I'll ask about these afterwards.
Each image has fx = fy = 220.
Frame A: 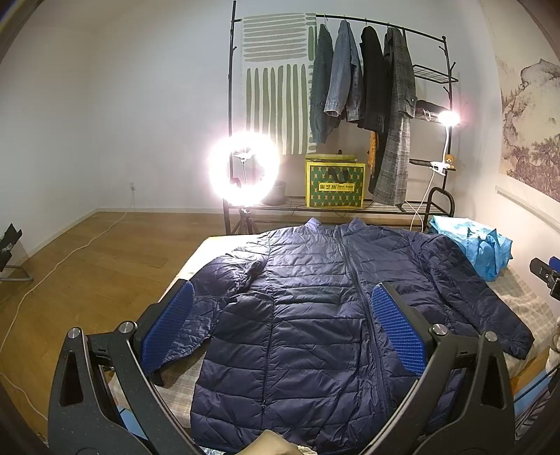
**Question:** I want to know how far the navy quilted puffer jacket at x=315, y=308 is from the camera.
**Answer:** roughly 40.7 cm

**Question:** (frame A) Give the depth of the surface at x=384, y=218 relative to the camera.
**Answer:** roughly 150.1 cm

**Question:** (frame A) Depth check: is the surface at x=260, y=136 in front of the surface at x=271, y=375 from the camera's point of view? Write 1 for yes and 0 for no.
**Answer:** 0

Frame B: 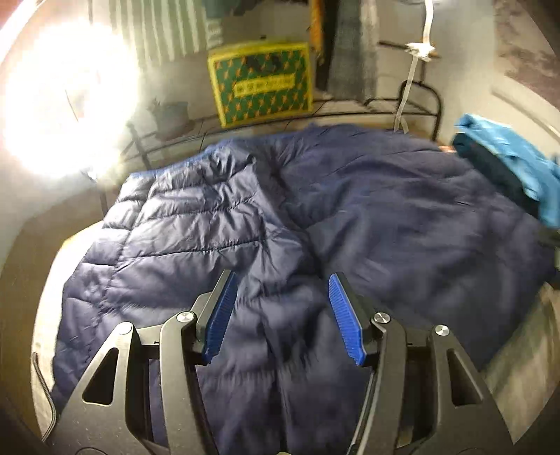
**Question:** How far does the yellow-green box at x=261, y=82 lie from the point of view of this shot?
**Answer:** roughly 61.8 cm

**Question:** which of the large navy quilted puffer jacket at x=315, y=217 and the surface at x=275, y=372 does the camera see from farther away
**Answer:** the large navy quilted puffer jacket at x=315, y=217

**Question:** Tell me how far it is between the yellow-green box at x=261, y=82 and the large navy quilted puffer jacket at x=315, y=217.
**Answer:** roughly 64.3 cm

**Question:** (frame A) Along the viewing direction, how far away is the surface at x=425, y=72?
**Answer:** roughly 85.1 cm

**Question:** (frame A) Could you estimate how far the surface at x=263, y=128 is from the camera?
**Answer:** roughly 113.0 cm

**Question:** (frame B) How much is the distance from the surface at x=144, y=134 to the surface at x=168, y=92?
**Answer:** roughly 20.9 cm

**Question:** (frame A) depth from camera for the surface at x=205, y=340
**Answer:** roughly 36.3 cm

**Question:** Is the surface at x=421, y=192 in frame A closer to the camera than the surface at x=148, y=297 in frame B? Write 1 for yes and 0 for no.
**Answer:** 0

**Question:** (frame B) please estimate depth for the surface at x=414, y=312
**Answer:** roughly 10.9 cm

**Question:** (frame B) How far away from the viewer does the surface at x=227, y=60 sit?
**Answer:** roughly 54.2 cm

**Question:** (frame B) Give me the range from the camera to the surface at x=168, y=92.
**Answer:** roughly 64.5 cm

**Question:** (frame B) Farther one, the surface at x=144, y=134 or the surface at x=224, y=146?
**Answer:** the surface at x=144, y=134

